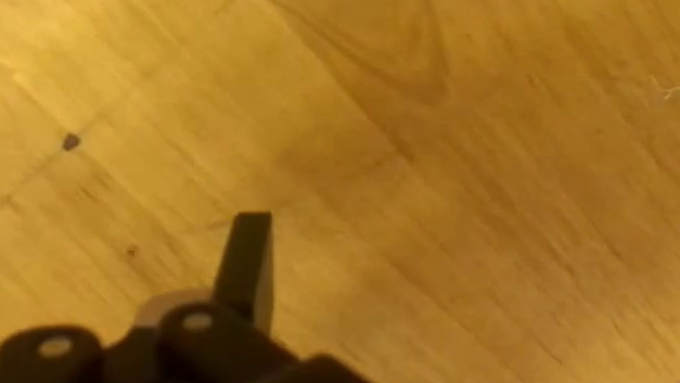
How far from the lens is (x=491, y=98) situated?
10.84 inches

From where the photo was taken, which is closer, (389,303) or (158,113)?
(158,113)

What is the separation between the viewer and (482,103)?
0.275 metres

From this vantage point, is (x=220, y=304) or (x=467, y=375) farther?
(x=467, y=375)

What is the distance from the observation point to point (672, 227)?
30.4cm

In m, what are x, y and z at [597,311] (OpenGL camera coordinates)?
(0.099, -0.046, -0.311)

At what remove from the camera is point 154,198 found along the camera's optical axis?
0.885ft

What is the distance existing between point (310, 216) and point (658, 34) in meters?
0.138

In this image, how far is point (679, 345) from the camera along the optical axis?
0.323 metres

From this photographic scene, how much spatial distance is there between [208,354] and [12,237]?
182mm

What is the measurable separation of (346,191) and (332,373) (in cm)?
18.3

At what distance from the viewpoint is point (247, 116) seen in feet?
0.870

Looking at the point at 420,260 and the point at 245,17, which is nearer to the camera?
the point at 245,17

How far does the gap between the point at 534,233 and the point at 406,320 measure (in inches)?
2.25

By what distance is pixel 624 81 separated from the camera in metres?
0.281

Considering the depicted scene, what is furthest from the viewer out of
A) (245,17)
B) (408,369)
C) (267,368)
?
(408,369)

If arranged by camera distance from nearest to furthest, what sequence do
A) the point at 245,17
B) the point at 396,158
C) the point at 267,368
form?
1. the point at 267,368
2. the point at 245,17
3. the point at 396,158

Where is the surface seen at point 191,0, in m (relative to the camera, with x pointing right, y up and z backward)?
(-0.047, 0.061, -0.249)

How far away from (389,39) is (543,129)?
0.215 feet

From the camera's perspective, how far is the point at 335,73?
26.4cm

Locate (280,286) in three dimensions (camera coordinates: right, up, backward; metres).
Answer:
(-0.021, -0.034, -0.288)

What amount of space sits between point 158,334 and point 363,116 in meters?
0.166

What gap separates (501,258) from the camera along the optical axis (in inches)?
11.70
